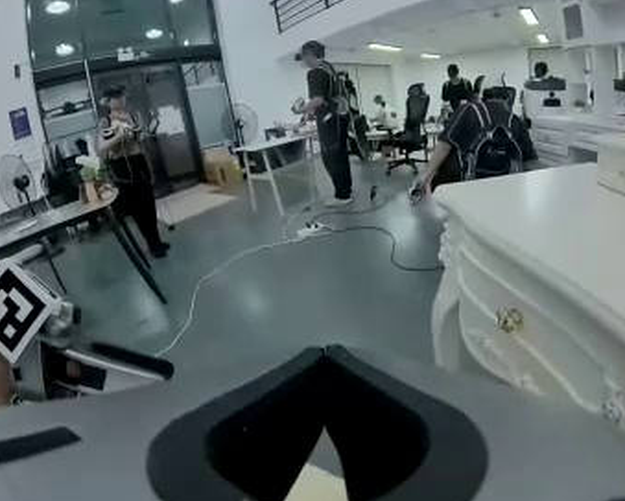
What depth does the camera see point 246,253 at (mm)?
About 2171 millimeters from the camera.

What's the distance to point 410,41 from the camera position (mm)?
Depth: 4076 millimeters.

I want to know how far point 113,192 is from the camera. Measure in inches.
58 inches or so.

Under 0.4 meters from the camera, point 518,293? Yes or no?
Yes

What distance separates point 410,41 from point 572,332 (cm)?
Roughly 567 centimeters in a straight line.

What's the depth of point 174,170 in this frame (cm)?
Looks like 456 centimeters.

